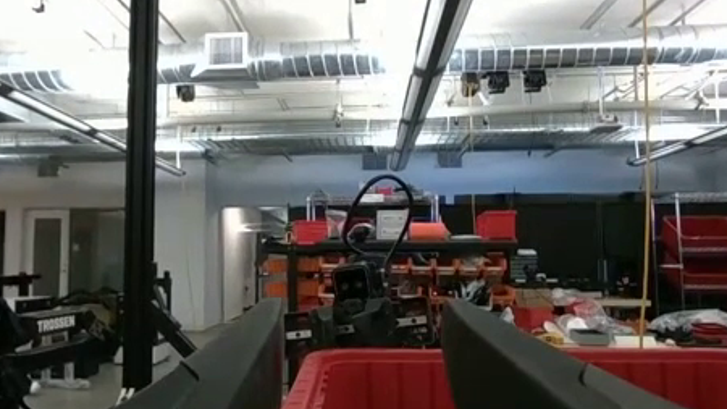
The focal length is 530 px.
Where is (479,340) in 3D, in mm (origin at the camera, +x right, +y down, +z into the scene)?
(19, 22, 87)

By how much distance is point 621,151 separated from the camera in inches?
214.83

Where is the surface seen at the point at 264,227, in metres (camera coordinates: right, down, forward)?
(-1.095, 0.247, 5.597)

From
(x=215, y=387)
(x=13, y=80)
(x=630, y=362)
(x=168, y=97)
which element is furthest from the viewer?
(x=168, y=97)

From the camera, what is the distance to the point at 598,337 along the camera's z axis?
2283 mm

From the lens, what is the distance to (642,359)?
525mm

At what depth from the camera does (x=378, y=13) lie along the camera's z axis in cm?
366.6

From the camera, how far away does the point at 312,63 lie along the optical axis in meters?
3.71

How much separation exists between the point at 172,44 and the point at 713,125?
474.2 centimetres

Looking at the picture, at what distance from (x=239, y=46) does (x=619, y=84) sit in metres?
3.29

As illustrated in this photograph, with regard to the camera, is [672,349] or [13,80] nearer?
[672,349]

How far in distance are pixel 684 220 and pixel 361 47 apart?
120.93 inches

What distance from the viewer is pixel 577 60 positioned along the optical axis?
4.04m

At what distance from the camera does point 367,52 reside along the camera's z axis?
3.67 m

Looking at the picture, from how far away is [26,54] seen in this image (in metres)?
3.56

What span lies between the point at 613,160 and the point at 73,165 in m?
5.45

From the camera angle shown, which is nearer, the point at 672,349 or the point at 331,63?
the point at 672,349

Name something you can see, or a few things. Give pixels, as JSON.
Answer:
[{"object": "white lettered band", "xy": [68, 325]}]
